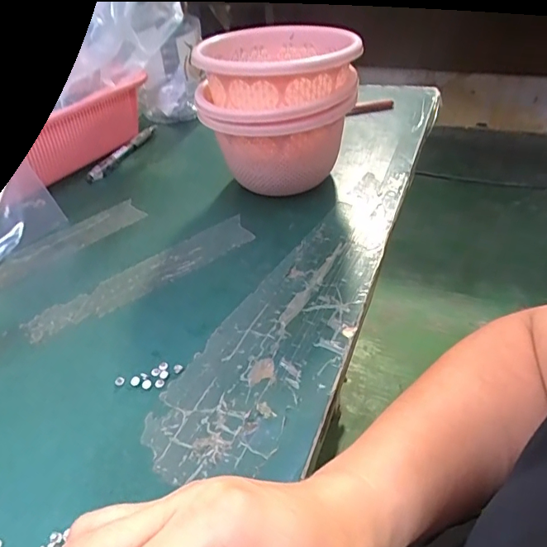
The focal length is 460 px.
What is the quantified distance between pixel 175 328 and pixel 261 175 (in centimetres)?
17.0

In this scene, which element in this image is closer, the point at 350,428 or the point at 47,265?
the point at 47,265

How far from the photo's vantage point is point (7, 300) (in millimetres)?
384

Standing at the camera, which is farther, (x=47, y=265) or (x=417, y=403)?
(x=47, y=265)

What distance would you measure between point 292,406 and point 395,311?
1048 millimetres

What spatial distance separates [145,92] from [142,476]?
20.79 inches

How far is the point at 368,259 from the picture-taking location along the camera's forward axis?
1.245 ft

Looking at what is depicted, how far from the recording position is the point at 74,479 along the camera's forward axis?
26.2cm

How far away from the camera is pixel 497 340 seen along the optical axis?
0.972 feet

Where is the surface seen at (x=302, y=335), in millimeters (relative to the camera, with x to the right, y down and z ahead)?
(20, 44, 324)

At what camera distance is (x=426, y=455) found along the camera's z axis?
8.62 inches

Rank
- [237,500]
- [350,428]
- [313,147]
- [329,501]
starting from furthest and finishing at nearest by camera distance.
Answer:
1. [350,428]
2. [313,147]
3. [329,501]
4. [237,500]

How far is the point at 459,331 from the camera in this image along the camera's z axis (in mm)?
1200

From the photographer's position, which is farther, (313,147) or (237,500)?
(313,147)

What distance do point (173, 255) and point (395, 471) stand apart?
0.873 feet

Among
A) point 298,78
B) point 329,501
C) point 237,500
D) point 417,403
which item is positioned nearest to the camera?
point 237,500

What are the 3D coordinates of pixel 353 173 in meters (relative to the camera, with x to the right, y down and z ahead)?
(0.081, -0.102, 0.472)

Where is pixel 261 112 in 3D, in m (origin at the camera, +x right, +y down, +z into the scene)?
(-0.010, -0.130, 0.374)

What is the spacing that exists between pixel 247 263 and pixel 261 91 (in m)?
0.139

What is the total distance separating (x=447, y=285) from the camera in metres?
1.300

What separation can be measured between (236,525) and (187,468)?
0.120 metres

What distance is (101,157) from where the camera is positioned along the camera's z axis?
53.1cm

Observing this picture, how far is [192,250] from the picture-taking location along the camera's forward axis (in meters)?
0.409
